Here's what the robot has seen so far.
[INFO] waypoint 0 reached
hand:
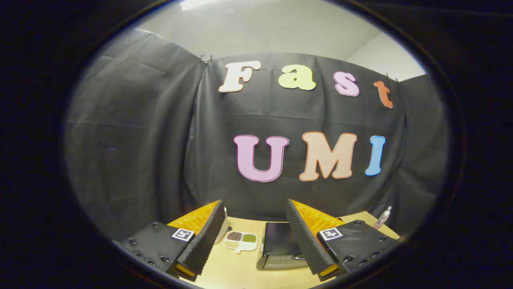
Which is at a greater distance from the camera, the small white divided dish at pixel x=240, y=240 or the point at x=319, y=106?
the point at x=319, y=106

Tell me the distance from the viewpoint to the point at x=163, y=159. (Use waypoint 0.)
60 cm

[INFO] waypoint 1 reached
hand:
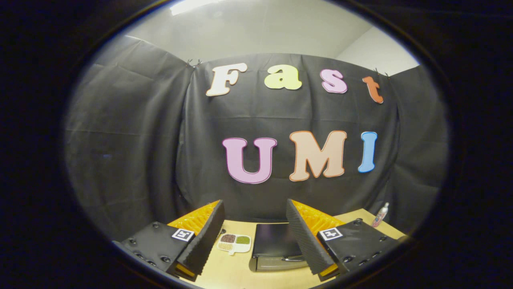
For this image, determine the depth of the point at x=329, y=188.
68 cm

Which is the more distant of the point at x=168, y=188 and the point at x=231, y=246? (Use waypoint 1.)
the point at x=168, y=188

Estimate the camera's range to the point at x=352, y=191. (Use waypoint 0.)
64 cm

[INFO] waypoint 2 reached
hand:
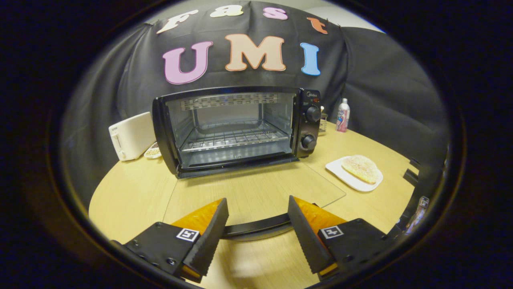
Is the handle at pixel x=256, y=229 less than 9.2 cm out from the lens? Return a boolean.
false

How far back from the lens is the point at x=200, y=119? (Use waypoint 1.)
74 cm

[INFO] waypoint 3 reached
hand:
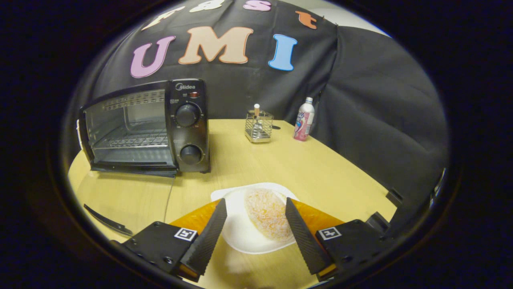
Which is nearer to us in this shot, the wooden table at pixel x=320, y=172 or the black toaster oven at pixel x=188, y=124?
the black toaster oven

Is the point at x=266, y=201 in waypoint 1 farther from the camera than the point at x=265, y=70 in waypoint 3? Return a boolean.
true

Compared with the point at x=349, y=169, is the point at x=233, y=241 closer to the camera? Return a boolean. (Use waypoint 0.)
true

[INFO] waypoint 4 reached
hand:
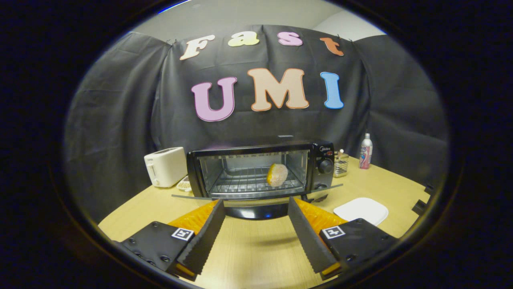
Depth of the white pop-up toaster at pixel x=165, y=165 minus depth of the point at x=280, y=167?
14 cm

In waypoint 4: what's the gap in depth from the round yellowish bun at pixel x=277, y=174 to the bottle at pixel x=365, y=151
19 cm

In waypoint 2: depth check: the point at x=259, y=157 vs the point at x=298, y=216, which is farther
the point at x=259, y=157

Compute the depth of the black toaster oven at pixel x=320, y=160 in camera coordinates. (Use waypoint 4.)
27 cm

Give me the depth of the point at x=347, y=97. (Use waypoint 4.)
71 cm

